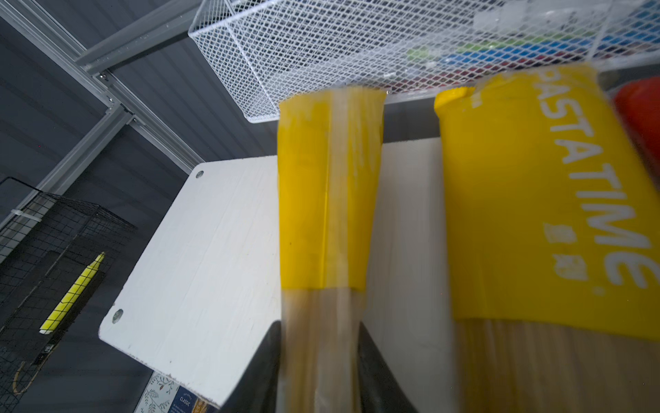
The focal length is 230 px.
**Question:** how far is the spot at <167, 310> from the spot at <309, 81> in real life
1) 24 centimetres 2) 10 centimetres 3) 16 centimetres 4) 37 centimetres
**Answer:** 1)

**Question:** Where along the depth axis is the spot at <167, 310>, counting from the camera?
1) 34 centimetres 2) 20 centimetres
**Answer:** 2)

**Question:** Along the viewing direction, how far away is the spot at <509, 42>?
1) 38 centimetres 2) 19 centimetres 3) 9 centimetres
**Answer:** 2)

